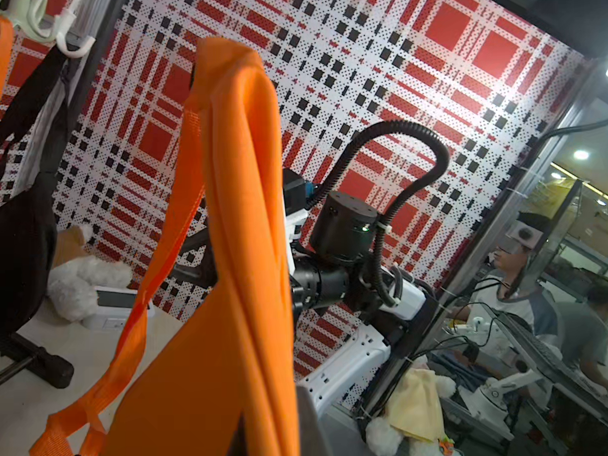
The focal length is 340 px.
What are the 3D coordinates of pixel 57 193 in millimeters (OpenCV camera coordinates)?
(-645, -85, 825)

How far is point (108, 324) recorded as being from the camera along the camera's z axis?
659mm

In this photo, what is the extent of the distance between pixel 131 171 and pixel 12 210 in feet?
1.357

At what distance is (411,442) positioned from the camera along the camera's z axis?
2.771ft

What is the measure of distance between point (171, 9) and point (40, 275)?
2.009ft

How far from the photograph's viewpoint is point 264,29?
734 mm

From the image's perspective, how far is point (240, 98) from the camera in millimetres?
72

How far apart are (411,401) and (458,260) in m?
0.339

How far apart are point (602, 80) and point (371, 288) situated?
668 millimetres

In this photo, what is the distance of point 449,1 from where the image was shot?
0.712 meters

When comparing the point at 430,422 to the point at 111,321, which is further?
the point at 430,422

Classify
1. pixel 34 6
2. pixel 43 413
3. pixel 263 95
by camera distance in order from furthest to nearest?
pixel 43 413
pixel 34 6
pixel 263 95

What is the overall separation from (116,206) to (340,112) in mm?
598

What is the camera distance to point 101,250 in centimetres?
85.2

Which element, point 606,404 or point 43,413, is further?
point 606,404

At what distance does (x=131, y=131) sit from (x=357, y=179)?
558mm

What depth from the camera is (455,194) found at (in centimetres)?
79.3

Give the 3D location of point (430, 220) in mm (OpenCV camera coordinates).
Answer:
(286, -17, 806)

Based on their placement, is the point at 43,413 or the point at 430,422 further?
the point at 430,422

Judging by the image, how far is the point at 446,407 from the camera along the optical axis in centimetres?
126.1

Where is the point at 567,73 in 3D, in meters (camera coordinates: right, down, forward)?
(0.540, -0.300, 0.736)

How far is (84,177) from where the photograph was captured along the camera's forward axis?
2.672 ft

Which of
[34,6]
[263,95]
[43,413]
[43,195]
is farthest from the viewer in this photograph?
[43,413]
